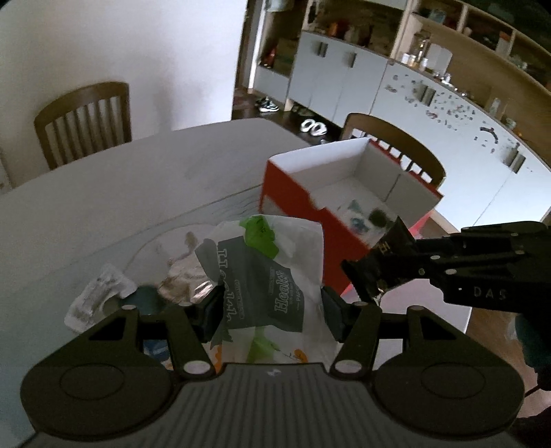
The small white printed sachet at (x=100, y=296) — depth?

Close to 27.5 cm.

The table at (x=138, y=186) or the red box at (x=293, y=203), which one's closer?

The red box is closer.

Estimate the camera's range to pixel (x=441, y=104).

That's 140.8 cm.

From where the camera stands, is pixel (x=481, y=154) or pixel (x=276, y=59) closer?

Pixel (x=481, y=154) is in front.

